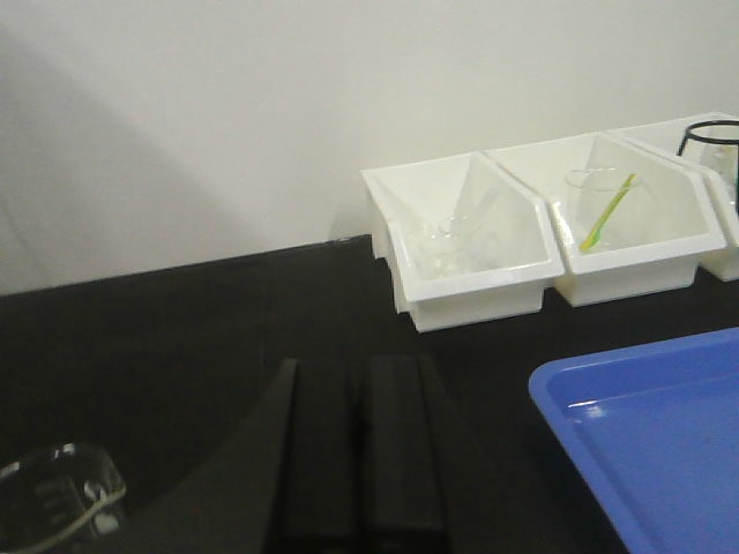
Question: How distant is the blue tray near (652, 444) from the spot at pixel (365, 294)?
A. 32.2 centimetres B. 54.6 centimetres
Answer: A

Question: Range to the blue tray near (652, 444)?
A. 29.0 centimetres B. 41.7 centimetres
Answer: B

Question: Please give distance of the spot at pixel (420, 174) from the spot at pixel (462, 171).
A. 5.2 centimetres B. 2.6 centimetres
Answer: A

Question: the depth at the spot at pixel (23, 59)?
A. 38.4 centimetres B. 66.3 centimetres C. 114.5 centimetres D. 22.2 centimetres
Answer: B

